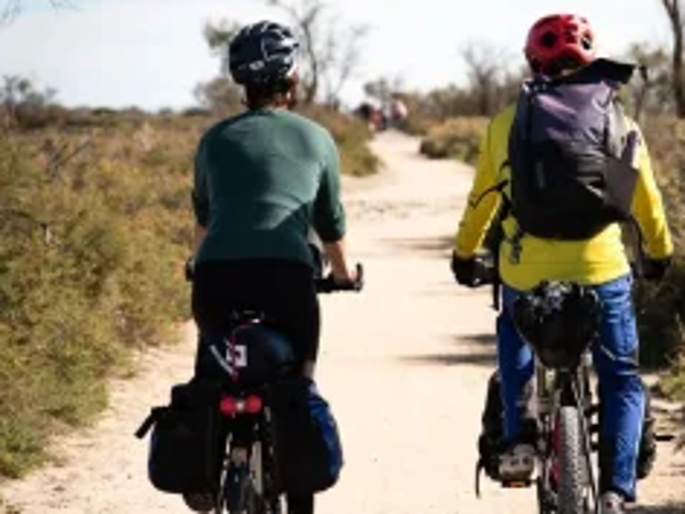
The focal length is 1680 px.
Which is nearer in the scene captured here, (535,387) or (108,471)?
(535,387)

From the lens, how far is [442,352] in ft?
49.9

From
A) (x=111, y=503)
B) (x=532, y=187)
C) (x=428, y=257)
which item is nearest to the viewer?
(x=532, y=187)

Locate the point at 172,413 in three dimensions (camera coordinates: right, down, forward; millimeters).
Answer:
(-621, 575, 6355)

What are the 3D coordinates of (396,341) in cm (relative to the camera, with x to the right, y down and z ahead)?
(51, 79, 1600)

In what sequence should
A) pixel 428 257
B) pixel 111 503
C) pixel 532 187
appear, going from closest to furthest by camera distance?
pixel 532 187, pixel 111 503, pixel 428 257

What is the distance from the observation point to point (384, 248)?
25854 millimetres

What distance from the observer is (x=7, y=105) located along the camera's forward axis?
19919 mm

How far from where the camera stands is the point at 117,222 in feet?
52.3

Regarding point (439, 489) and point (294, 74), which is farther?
point (439, 489)

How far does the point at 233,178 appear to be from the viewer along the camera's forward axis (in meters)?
6.33

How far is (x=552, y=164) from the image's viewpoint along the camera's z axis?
6.12 meters

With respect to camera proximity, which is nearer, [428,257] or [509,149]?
[509,149]

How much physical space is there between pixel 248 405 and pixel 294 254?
1.89 feet

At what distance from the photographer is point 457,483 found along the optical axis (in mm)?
9629

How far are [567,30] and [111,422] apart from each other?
20.6 feet

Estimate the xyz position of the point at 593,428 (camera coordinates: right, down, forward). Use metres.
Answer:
(1.01, 0.69, 6.78)

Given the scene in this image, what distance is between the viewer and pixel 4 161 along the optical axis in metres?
15.6

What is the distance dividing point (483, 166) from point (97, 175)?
1591 cm

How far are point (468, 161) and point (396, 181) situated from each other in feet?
40.3

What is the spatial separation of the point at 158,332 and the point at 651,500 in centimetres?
719

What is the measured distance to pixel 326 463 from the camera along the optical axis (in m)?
6.39

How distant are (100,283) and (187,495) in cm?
847
